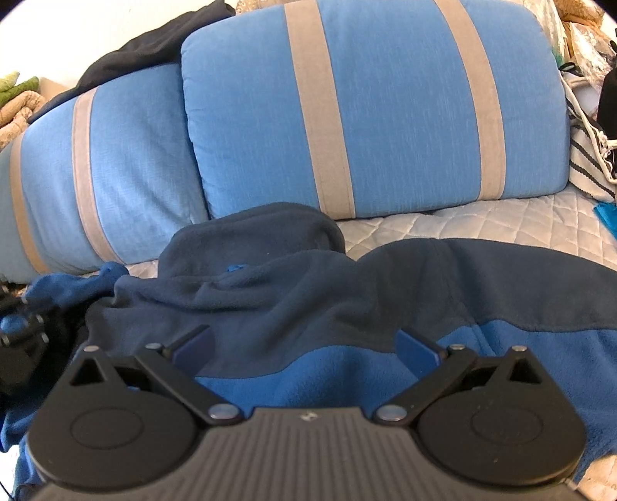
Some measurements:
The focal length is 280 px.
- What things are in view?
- A dark grey and blue garment, blue cushions with beige stripes, a pale quilted cover, a black gripper, and some bags and cloths at the edges.
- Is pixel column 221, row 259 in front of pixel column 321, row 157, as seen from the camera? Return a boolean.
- True
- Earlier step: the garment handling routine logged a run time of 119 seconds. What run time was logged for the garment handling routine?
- 119 seconds
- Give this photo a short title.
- Gripper over a two-tone garment
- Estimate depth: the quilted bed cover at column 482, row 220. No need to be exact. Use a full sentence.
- The quilted bed cover at column 482, row 220 has a depth from the camera of 12 inches.
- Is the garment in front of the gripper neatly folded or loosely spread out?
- Loosely spread out
